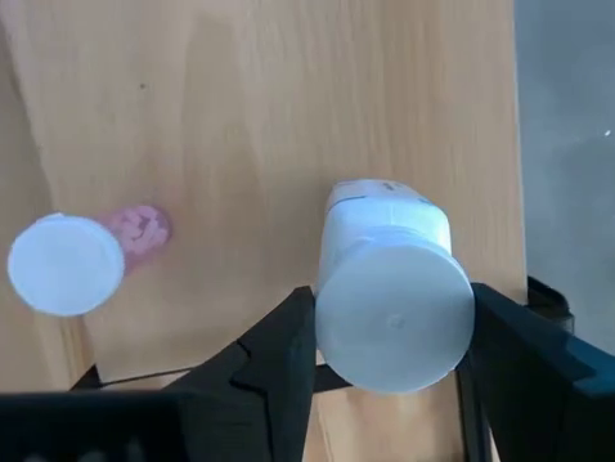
- What is the distance between the camera and the white cap at x=66, y=258?
- 10.8cm
- Determine the physical width of the white cap at x=66, y=258.
- 2.7cm
